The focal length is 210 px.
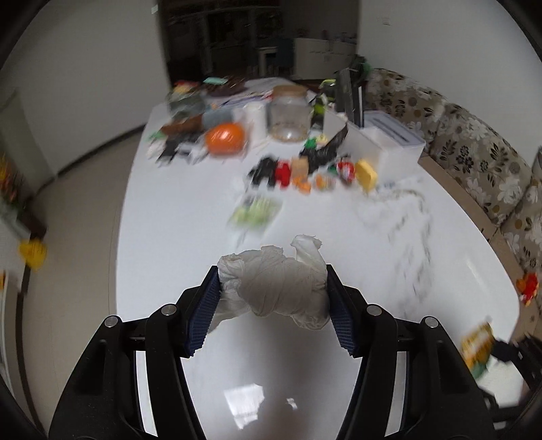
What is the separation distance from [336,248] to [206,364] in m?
0.270

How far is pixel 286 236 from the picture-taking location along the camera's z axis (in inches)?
13.97

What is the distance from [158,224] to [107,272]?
117.6 cm

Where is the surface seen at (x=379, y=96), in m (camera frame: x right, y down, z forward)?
(0.915, -1.066, 1.390)

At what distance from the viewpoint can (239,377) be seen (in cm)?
21.4

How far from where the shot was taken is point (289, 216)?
38.3 cm

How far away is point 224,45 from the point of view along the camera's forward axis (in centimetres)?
421.5

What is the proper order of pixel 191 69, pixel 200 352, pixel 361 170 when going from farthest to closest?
1. pixel 191 69
2. pixel 361 170
3. pixel 200 352

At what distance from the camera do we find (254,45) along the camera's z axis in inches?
152.28

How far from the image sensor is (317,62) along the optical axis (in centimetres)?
264.7

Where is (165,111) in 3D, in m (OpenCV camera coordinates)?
(-0.530, -0.536, 0.827)

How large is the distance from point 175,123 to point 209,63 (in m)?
5.636

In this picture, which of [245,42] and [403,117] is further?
[245,42]

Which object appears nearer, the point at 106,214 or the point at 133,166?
the point at 133,166

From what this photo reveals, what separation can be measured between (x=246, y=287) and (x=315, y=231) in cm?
27.1

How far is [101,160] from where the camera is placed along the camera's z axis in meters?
2.043

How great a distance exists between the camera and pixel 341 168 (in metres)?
0.415

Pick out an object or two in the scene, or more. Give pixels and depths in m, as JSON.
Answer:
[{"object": "marble table", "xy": [176, 202], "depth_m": 0.417}]
